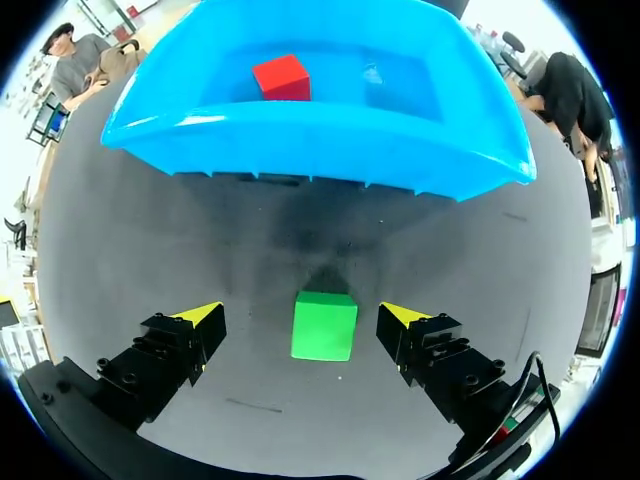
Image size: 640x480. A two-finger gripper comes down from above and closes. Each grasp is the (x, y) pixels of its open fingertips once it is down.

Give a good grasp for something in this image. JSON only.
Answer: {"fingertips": [[277, 314], [367, 323]]}

